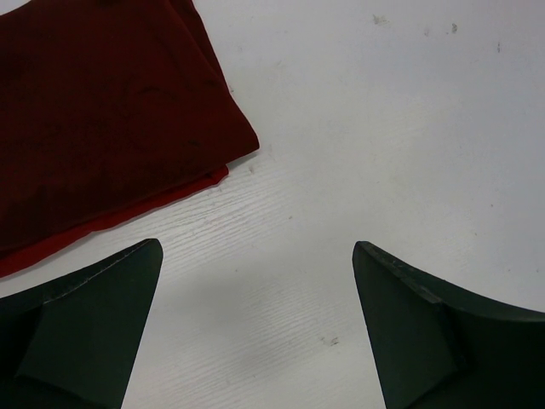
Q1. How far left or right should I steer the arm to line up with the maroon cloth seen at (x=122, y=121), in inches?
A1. It's 4.7 inches left.

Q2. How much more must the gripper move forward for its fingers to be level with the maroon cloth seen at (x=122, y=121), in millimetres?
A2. Around 155 millimetres to go.

